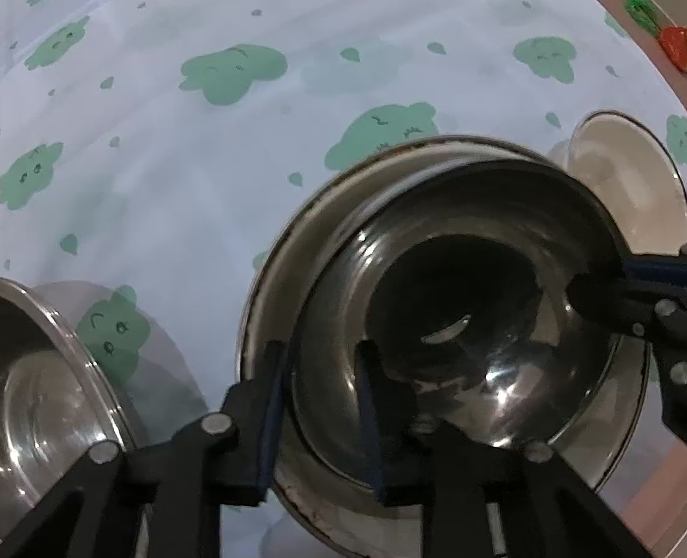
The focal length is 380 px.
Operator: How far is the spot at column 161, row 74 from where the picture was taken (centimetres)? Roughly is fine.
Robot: about 19 cm
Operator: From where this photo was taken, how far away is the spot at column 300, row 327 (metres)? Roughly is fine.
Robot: about 0.12 m
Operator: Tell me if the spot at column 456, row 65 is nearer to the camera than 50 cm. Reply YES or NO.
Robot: YES
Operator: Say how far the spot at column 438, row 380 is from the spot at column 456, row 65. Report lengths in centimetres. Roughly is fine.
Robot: about 19 cm
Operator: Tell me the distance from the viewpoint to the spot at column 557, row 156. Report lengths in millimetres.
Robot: about 201 mm
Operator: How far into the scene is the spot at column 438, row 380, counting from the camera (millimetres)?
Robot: about 136 mm
